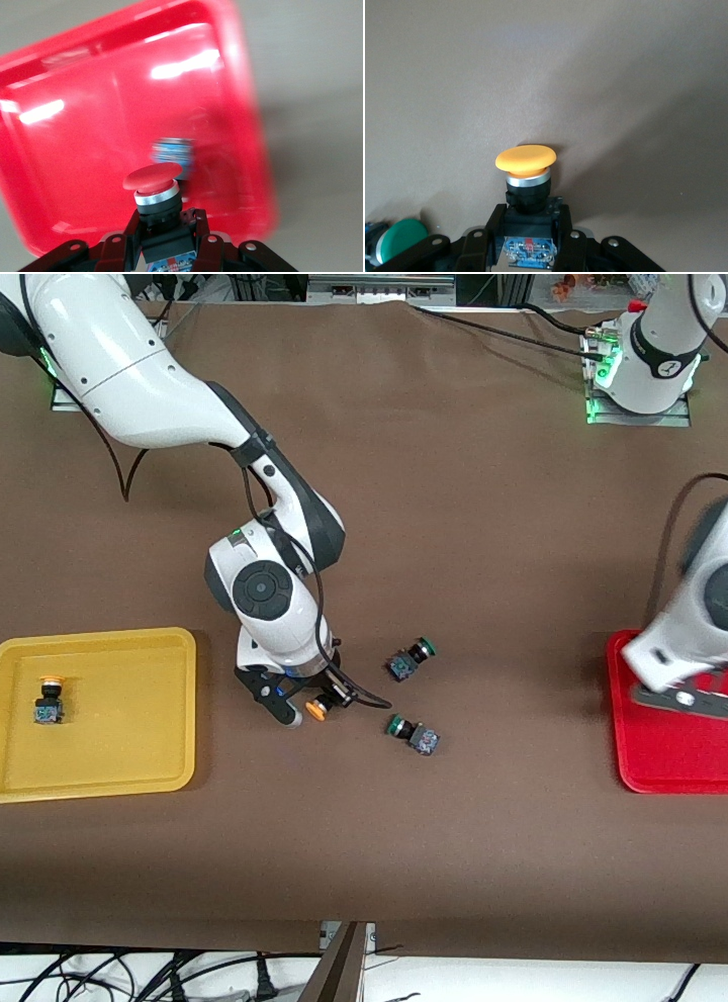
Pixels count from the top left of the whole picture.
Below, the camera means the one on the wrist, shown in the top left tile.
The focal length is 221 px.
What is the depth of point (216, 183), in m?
0.255
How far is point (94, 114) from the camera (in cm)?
26.3
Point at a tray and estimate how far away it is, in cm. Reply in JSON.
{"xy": [85, 124], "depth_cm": 26.9}
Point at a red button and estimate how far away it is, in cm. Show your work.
Location: (152, 176)
Edge pixels: (123, 180), (180, 172)
Size in pixels = √((180 - 123)² + (180 - 172)²) = 58 px
Real size ≈ 3.9 cm
Distance from the camera = focal length × real size / size in pixels = 221 × 3.9 / 58 = 14.9 cm
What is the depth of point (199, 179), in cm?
25.7
